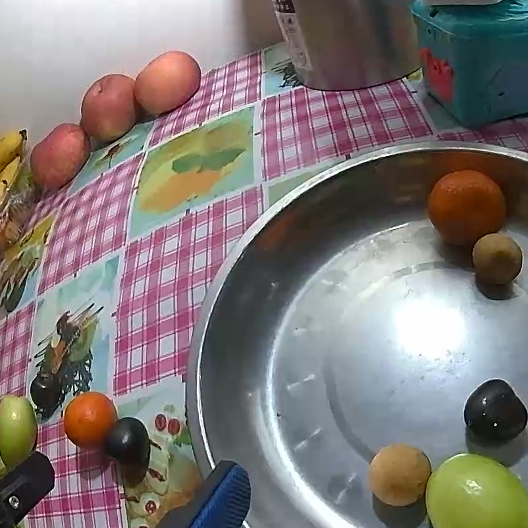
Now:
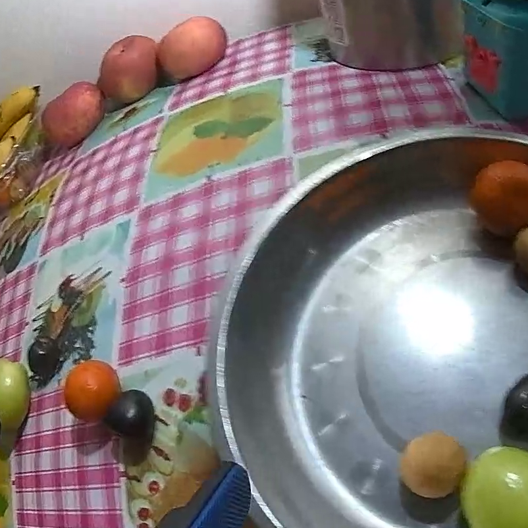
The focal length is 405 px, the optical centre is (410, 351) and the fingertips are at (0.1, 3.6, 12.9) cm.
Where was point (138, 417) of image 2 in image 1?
[132, 442]
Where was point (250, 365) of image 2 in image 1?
[226, 388]
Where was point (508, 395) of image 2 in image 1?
[467, 403]
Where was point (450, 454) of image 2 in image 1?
[414, 464]
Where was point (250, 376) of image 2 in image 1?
[227, 399]
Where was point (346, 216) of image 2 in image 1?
[312, 239]
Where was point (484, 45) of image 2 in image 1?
[437, 55]
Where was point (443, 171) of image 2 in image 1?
[403, 186]
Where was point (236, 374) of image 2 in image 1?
[213, 397]
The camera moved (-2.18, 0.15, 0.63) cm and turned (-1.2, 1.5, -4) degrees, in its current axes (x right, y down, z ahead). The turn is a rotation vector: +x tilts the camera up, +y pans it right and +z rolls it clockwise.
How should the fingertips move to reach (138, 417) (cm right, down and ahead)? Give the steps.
In image 1: (132, 442)
Lens distortion: too large to triangulate
Estimated depth ≈ 16.7 cm
Right of the camera ≈ -13.6 cm
Down from the camera ≈ 3.3 cm
Offset = (right, down, depth) - fingertips = (-13.6, 3.3, 16.7) - (0.1, 3.6, 12.9) = (-13.7, -0.3, 3.8) cm
Would closing now pinch that exact spot? no
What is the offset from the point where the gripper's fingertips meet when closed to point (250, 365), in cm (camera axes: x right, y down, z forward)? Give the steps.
In image 1: (226, 388)
Lens distortion: too large to triangulate
Estimated depth ≈ 17.0 cm
Right of the camera ≈ -7.1 cm
Down from the camera ≈ 0.6 cm
Offset = (right, down, depth) - fingertips = (-7.1, 0.6, 17.0) - (0.1, 3.6, 12.9) = (-7.2, -3.0, 4.1) cm
Would closing now pinch that exact spot? no
